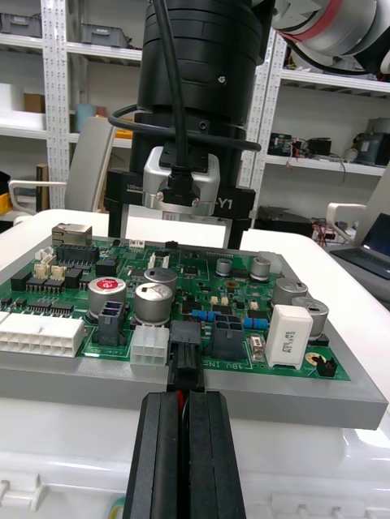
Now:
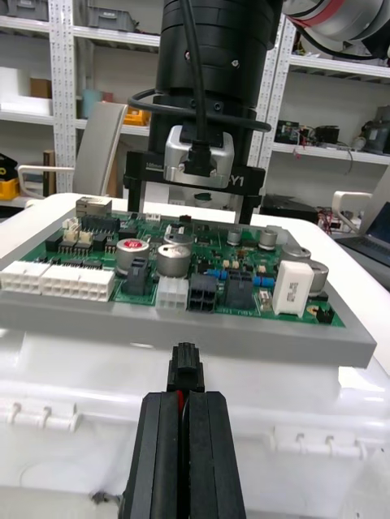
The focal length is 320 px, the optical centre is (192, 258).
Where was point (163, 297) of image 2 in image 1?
[139, 351]
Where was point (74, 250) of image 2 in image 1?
[43, 289]
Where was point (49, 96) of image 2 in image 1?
[43, 111]
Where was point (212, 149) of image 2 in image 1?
[195, 175]
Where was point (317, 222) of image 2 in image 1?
[312, 233]
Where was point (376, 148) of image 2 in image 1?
[368, 160]
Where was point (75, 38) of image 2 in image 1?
[69, 54]
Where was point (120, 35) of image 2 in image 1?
[113, 50]
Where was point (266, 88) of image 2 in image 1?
[259, 102]
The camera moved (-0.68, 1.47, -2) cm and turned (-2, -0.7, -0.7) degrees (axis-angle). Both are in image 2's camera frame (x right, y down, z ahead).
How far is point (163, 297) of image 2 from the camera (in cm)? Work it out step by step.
Match in image 1: (139, 351)
Lens distortion: small
Corrected for the turn = (139, 351) rotated by (2, 0.7, 0.7) degrees = (142, 338)
Parallax in y = 338 − 297 = 41 px
Pixels from centre = 338 − 258 = 80 px
Depth = (focal length × move down − pixels from centre × move ahead) / parallax = (320 × 1.47 − 80 × (-2)) / 41 = (470.4 − (-160)) / 41 = 630.4 / 41 = 15.4 cm
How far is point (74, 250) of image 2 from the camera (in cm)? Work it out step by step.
Match in image 1: (43, 289)
Lens distortion: small
Corrected for the turn = (43, 289) rotated by (2, 0.7, 0.7) degrees = (48, 276)
Parallax in x = 48 − 74 = -26 px
Pixels from centre = 48 − 192 = -144 px
Depth = (focal length × move right − pixels from centre × move ahead) / parallax = (320 × (-0.68) − (-144) × (-2)) / (-26) = (-217.6 − 288) / (-26) = -505.6 / (-26) = 19.4 cm
